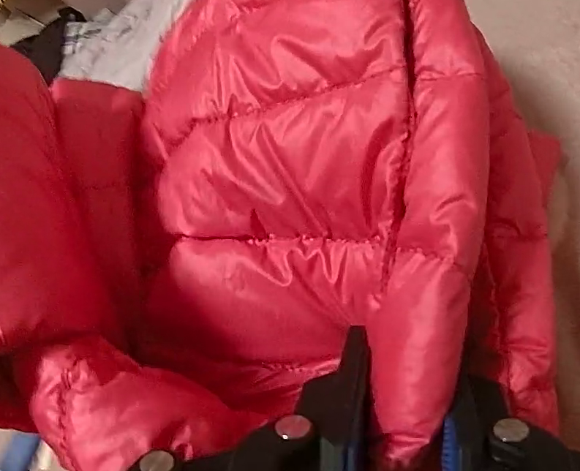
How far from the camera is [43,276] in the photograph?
5.10 inches

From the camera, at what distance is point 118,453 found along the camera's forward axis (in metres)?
0.101

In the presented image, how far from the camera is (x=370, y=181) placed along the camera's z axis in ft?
0.371

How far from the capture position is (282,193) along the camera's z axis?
12.9 cm

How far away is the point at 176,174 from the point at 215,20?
0.061 metres

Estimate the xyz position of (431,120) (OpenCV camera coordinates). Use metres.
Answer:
(0.031, -0.026, 0.093)

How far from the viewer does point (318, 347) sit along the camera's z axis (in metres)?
0.137

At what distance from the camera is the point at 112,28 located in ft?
3.230

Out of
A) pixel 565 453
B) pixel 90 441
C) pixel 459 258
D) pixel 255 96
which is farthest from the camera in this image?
pixel 255 96

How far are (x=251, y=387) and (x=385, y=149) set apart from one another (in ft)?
0.300

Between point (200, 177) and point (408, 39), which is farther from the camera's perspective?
point (200, 177)

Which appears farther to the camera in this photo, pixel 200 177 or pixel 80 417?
pixel 200 177

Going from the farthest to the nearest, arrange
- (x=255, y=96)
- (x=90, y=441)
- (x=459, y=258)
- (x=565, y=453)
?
(x=255, y=96) → (x=90, y=441) → (x=459, y=258) → (x=565, y=453)

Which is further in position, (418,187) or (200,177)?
(200,177)

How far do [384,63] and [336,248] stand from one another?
0.052m

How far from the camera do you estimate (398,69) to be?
0.104m

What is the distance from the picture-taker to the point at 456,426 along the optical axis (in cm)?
7.4

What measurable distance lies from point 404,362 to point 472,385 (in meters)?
0.016

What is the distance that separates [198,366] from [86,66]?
39.50 inches

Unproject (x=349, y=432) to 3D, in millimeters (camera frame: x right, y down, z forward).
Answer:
(9, 36, 76)

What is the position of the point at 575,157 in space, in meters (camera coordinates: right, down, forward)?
(0.107, -0.030, 0.143)

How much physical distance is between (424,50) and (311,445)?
0.092 metres

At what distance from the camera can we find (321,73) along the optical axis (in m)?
0.119
